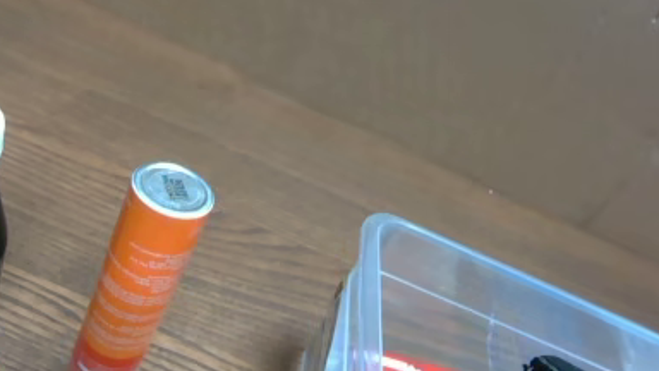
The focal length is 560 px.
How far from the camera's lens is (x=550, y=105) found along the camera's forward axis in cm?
60.8

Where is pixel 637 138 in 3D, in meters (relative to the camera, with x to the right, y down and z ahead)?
(0.315, -0.049, 0.620)

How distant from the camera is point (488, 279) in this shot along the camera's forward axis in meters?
0.29

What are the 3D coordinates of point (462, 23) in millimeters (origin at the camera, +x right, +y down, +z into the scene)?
(128, -159, 567)

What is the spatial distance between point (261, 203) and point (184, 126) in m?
0.10

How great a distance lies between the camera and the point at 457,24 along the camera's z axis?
0.57 meters

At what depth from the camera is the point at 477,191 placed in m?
0.64

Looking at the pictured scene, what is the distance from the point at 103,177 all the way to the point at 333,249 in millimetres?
178

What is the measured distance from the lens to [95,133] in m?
0.40

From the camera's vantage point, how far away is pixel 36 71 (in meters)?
0.43

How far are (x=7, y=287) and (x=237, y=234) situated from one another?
16.0cm

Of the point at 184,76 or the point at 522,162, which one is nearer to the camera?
the point at 184,76

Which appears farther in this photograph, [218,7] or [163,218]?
[218,7]

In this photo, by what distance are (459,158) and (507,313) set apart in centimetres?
36.0

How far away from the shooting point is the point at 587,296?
56.3cm

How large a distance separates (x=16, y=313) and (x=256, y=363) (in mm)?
131

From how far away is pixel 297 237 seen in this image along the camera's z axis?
0.42m

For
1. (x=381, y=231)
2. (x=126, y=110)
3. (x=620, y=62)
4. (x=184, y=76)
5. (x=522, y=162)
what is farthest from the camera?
(x=522, y=162)

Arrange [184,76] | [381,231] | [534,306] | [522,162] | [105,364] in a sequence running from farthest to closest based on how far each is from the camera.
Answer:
[522,162] → [184,76] → [534,306] → [381,231] → [105,364]

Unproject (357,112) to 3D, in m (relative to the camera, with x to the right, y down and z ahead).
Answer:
(0.029, -0.080, 0.626)

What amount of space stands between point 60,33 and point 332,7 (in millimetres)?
267

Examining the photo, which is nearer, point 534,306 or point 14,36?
point 534,306

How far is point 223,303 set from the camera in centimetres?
33.5
